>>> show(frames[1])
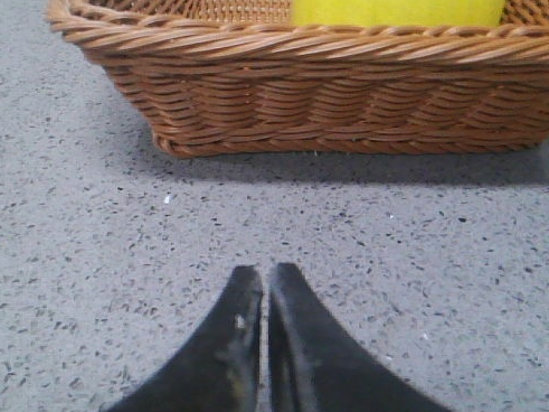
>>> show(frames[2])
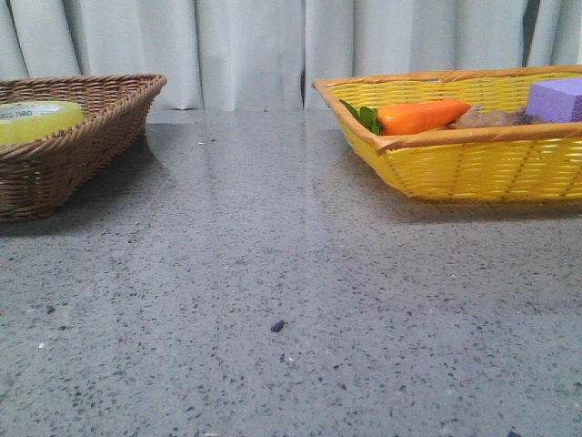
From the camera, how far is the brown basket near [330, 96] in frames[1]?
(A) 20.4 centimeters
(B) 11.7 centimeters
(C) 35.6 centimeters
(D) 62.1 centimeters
(A) 20.4 centimeters
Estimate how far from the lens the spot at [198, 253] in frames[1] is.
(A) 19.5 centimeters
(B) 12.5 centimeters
(A) 19.5 centimeters
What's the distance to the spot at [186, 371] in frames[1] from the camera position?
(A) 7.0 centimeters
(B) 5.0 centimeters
(A) 7.0 centimeters
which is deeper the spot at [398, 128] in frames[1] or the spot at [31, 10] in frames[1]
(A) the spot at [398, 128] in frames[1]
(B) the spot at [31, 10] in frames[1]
(B) the spot at [31, 10] in frames[1]
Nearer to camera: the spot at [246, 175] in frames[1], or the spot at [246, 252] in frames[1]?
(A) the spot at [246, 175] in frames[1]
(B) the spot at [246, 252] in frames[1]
(B) the spot at [246, 252] in frames[1]
